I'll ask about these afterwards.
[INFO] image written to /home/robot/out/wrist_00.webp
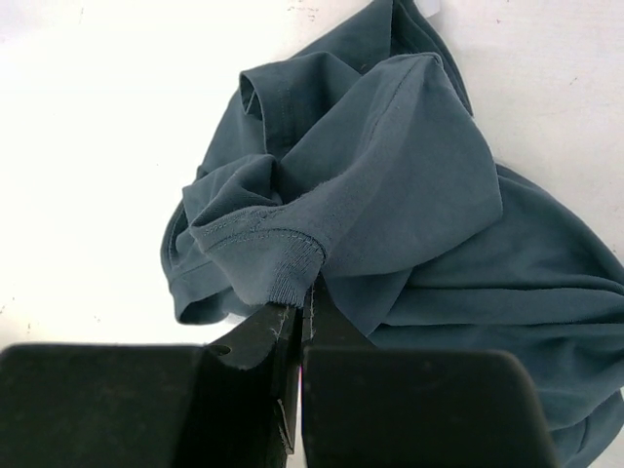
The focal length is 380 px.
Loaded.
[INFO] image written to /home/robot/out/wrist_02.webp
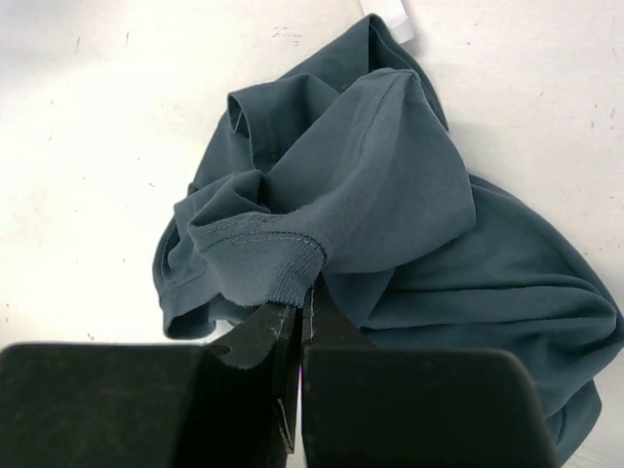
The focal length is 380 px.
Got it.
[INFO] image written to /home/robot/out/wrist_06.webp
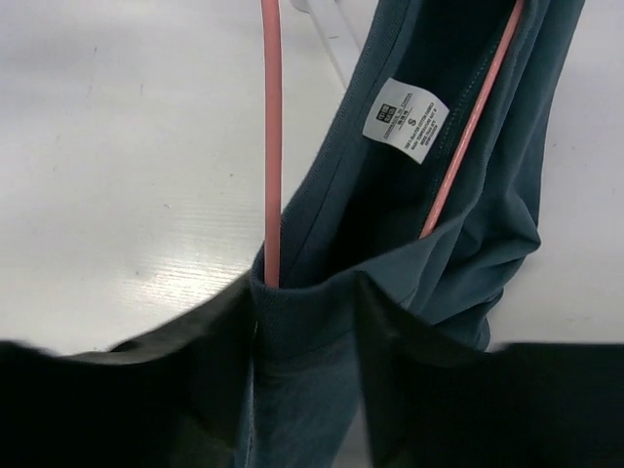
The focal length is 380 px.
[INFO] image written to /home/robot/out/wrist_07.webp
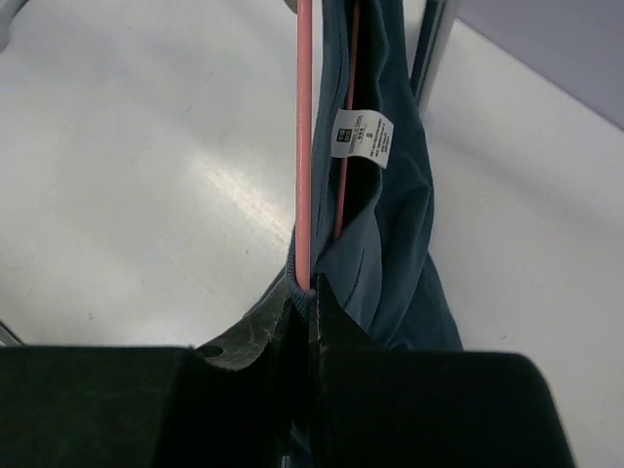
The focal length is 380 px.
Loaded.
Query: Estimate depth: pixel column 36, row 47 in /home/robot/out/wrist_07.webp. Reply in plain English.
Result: 548 mm.
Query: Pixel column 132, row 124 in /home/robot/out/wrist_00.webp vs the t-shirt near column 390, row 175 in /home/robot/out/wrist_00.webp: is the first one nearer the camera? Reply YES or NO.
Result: NO.
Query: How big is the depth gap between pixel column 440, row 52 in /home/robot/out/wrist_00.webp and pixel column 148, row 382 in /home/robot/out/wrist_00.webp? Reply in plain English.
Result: Something like 224 mm.
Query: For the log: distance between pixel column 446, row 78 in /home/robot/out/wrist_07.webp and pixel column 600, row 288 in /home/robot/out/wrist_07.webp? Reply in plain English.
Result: They're about 323 mm apart.
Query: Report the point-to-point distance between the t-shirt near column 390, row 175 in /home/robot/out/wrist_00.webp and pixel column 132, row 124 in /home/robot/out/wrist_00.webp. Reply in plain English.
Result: Roughly 288 mm in a straight line.
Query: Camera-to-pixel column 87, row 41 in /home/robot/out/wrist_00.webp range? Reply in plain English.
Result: Roughly 377 mm.
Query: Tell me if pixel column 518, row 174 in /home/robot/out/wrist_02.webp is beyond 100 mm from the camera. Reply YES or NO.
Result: YES.
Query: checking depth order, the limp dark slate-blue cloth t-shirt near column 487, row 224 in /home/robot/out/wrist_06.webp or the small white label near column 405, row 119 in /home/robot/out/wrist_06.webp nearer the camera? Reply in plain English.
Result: The small white label is closest.
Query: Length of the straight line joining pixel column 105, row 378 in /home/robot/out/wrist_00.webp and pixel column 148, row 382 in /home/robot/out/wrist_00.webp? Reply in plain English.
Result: My estimate is 4 mm.
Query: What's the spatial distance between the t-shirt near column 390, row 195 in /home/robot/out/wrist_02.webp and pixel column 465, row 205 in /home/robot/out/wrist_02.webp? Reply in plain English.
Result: About 47 mm.
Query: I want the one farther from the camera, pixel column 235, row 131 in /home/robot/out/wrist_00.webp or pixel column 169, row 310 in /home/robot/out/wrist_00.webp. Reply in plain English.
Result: I'd go with pixel column 169, row 310 in /home/robot/out/wrist_00.webp.
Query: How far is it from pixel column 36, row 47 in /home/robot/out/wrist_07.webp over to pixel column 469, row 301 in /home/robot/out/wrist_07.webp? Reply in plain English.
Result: Just about 695 mm.
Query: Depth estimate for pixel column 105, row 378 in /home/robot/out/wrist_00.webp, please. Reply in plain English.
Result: The depth is 32 mm.
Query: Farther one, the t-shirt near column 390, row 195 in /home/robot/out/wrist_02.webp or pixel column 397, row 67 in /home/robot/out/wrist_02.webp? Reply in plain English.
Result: Looks like pixel column 397, row 67 in /home/robot/out/wrist_02.webp.
